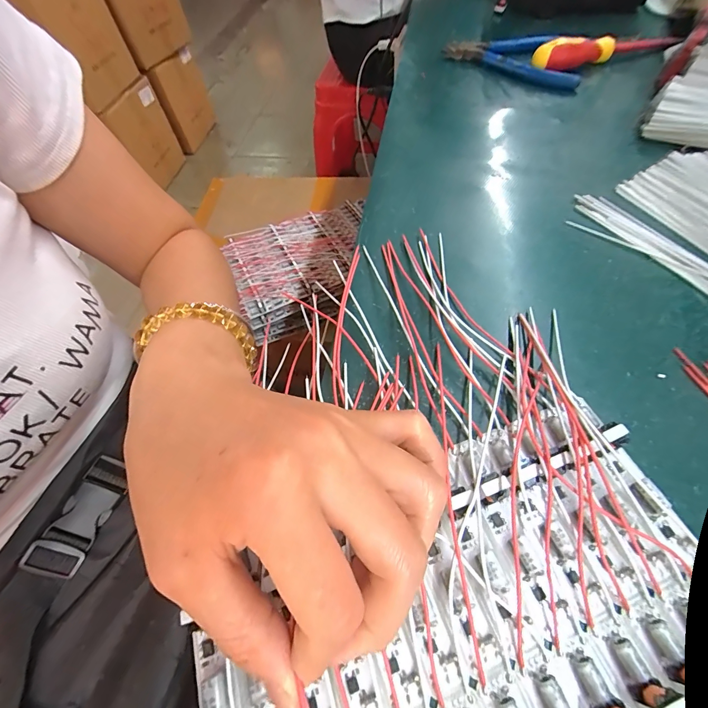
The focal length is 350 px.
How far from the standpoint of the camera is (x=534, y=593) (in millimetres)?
132

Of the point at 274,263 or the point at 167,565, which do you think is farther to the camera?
the point at 274,263

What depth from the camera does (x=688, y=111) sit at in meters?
0.247

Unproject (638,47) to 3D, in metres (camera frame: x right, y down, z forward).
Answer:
(0.247, -0.266, 0.304)

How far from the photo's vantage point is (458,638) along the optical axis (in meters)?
0.127

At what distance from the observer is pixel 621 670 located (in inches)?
4.72

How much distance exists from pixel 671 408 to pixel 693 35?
0.275 m

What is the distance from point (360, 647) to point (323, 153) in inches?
70.76

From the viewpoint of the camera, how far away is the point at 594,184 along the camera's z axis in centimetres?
24.8

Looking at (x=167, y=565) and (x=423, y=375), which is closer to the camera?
(x=167, y=565)

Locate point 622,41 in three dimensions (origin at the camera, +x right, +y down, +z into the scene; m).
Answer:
(0.230, -0.268, 0.300)

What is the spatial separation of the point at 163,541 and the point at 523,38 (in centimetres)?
45.5

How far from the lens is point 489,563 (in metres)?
0.131

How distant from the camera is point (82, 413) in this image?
0.220 meters

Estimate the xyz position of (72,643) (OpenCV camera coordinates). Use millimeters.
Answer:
(-187, 192, 233)

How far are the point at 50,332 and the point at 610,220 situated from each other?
34.1 cm

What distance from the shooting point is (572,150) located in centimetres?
27.2

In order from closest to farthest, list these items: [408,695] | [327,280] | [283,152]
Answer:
[408,695], [327,280], [283,152]

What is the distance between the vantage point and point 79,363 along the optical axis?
0.204 metres

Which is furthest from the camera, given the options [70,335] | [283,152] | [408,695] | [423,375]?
[283,152]

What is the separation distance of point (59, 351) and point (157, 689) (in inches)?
8.31

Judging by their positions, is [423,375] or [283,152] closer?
[423,375]

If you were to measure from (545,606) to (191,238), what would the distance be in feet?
1.029
